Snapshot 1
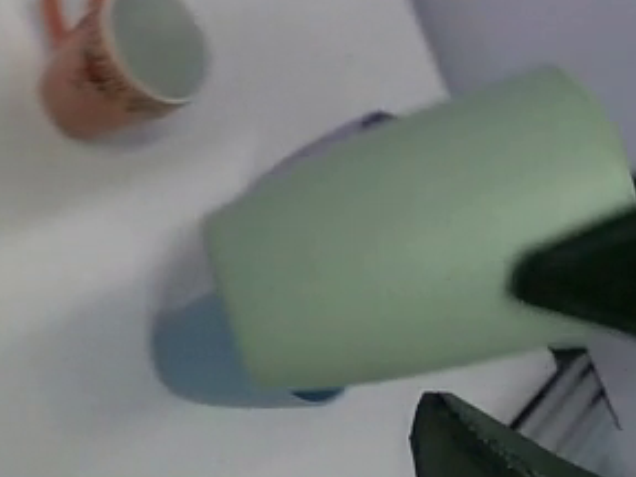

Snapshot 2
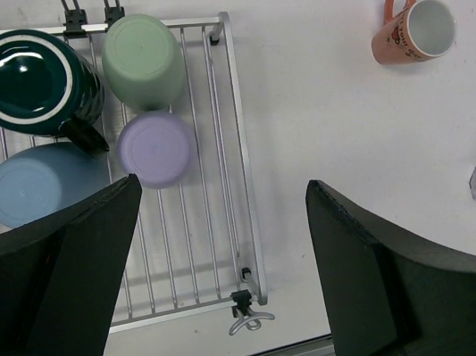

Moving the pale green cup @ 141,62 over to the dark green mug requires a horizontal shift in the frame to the left.
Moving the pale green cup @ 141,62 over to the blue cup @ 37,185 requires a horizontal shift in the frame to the left.
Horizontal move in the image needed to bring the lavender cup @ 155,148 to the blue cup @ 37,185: left.
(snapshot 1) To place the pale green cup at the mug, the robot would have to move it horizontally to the left in the image.
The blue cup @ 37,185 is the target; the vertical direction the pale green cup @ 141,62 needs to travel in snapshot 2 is down.
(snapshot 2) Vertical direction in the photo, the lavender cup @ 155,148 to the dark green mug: up.
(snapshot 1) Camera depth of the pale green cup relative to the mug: closer.
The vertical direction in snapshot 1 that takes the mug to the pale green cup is down.
